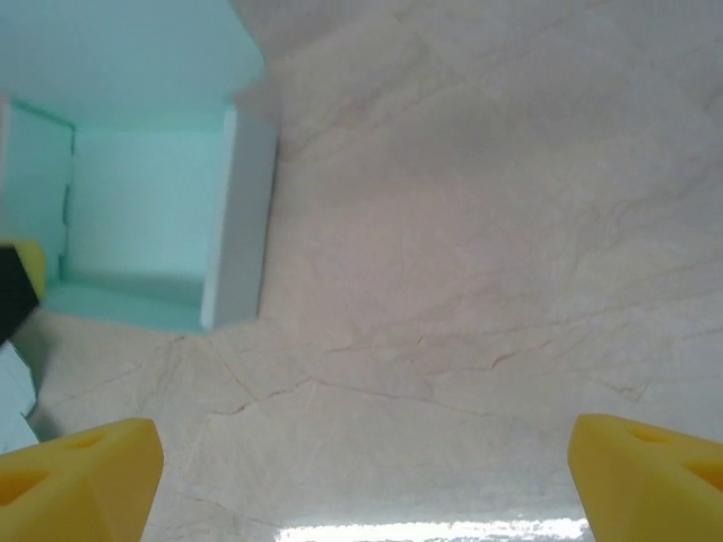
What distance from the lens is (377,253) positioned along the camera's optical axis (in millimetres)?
218

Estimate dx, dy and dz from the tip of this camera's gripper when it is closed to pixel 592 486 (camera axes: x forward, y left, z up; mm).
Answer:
(-8, -44, -6)

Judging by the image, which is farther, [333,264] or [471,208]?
[333,264]

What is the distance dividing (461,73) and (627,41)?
6.9cm

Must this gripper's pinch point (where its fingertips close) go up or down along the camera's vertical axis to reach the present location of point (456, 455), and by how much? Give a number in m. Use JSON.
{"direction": "down", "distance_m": 0.050}

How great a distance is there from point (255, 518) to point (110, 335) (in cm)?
14.0

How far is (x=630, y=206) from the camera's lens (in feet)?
0.601

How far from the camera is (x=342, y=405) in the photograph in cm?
22.3

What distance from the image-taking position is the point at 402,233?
0.214 meters

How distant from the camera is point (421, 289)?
0.692 feet

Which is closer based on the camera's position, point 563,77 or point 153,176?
point 563,77

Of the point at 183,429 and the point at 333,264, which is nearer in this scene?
the point at 333,264

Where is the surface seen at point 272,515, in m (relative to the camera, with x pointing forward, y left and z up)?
(0.234, 0.044, -0.129)

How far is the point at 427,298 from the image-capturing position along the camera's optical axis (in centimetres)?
21.0

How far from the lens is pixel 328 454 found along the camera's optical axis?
22.5 centimetres

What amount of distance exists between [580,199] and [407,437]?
0.438 ft

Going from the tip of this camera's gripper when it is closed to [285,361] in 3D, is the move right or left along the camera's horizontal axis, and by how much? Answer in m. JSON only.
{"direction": "left", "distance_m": 0.039}

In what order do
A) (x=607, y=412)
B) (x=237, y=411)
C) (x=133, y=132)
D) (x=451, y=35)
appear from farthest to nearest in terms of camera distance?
(x=133, y=132)
(x=237, y=411)
(x=451, y=35)
(x=607, y=412)

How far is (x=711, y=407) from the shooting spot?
0.173 m

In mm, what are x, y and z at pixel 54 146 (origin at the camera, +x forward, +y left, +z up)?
(269, 185, 77)

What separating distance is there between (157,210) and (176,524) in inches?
7.20

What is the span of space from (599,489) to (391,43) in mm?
207

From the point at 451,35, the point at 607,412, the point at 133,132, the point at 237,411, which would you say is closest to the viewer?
the point at 607,412

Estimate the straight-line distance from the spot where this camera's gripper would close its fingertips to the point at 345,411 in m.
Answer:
0.134

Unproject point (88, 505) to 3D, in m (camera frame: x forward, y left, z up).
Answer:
(0.071, 0.043, -0.038)

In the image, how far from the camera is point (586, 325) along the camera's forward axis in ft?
0.616

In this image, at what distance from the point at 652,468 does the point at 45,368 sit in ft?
1.105
